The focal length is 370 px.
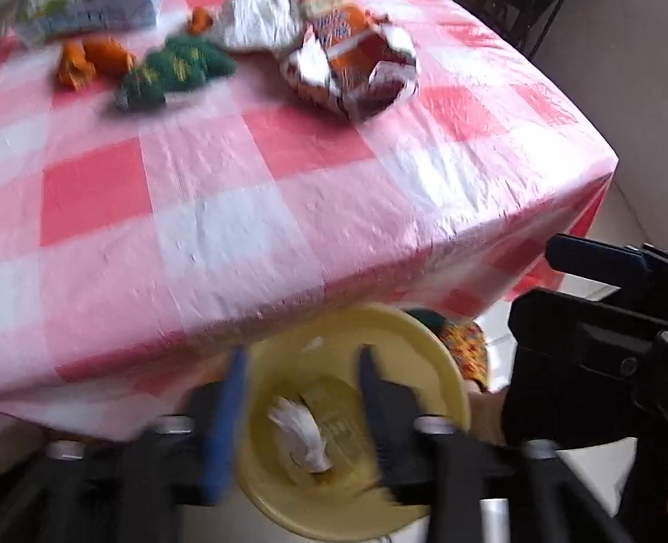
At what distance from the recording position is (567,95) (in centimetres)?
106.3

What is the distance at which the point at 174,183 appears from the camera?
0.151 m

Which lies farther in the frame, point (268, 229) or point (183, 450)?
point (268, 229)

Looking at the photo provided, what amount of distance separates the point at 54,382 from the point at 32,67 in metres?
0.245

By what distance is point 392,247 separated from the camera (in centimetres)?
15.8

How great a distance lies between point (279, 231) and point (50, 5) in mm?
256

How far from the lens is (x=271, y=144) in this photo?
17.3 centimetres

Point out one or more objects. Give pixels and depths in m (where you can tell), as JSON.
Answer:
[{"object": "green wrapper", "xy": [170, 70], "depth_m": 0.157}, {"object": "white wrapper", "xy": [254, 20], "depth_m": 0.174}, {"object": "blue tissue pack", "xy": [93, 2], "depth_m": 0.170}, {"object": "yellow trash bin", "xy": [438, 365], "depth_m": 0.333}, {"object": "orange snack wrapper", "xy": [349, 56], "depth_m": 0.191}, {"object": "white crumpled paper", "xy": [301, 433]}]

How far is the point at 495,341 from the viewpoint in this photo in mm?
665

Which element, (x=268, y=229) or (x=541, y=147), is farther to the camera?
(x=541, y=147)

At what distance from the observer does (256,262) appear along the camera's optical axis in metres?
0.141

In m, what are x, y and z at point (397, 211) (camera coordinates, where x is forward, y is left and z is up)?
(0.167, -0.030, 0.028)

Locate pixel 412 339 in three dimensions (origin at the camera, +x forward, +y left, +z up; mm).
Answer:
(343, -76, -65)

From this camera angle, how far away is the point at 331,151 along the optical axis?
0.178 m

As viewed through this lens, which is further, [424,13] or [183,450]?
[424,13]

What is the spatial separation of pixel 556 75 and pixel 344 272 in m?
1.441

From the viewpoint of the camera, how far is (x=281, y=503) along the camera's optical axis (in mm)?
259

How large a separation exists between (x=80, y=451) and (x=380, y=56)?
223 millimetres
